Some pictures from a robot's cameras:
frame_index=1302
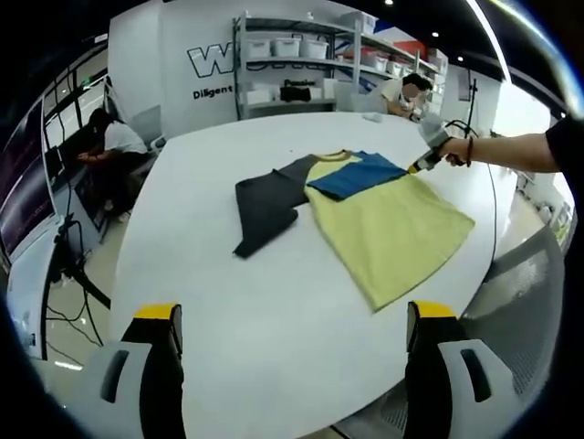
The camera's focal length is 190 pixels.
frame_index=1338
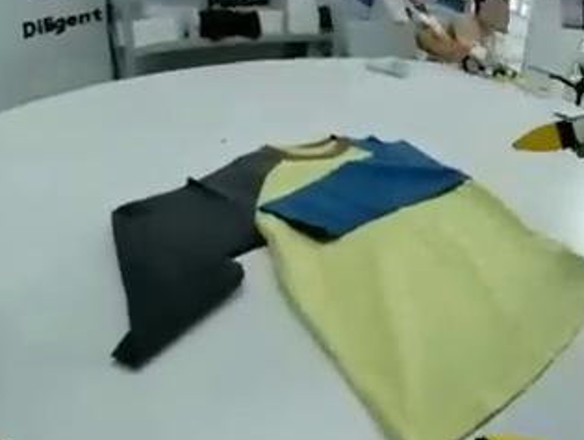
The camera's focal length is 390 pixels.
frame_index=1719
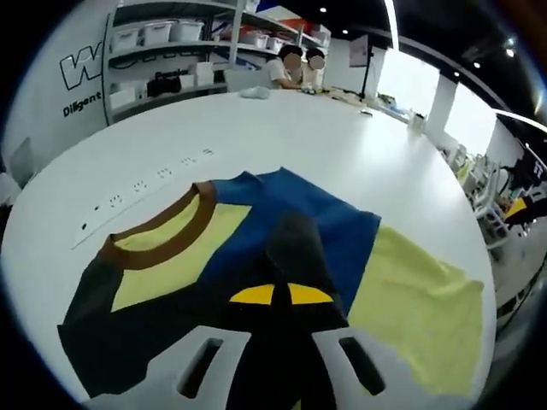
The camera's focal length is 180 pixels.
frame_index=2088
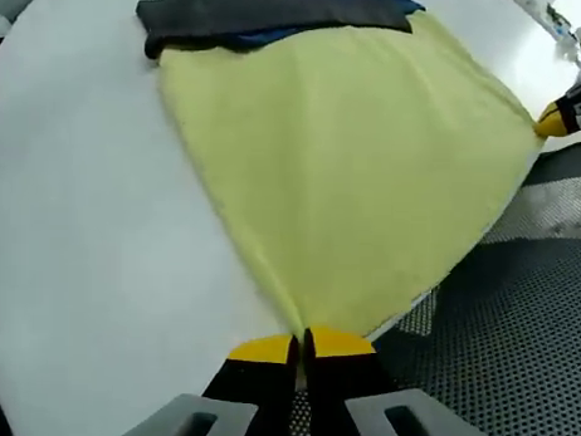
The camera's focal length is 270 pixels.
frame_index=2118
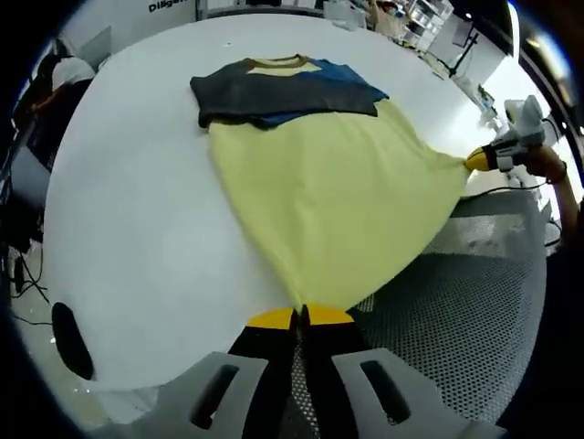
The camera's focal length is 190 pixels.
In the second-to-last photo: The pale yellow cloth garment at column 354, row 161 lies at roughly 15.7 centimetres from the camera.
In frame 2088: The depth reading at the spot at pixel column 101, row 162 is 14.1 centimetres.
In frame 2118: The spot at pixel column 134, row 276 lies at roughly 13.3 centimetres from the camera.
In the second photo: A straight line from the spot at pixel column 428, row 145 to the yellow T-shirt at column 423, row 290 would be 38.2 centimetres long.
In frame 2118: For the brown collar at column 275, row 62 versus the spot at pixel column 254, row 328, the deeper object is the brown collar at column 275, row 62.
